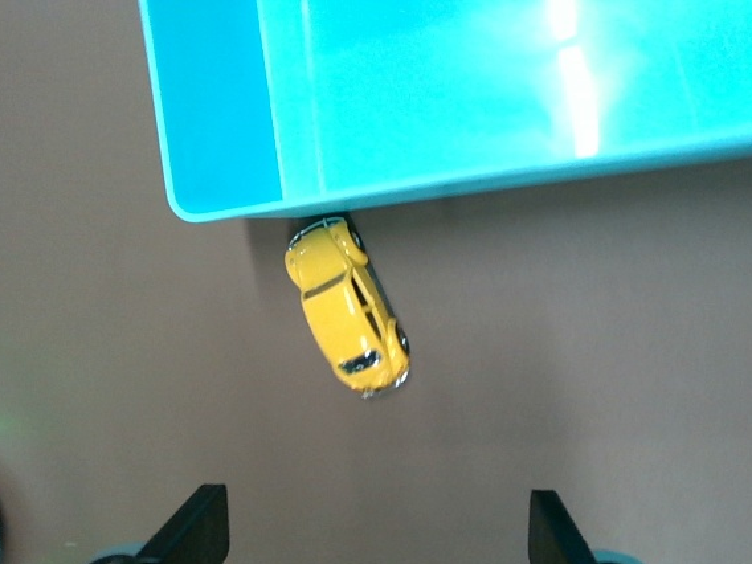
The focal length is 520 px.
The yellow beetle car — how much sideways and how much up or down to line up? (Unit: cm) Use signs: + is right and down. -1.9, -4.0
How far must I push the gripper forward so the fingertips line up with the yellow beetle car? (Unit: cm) 14.2
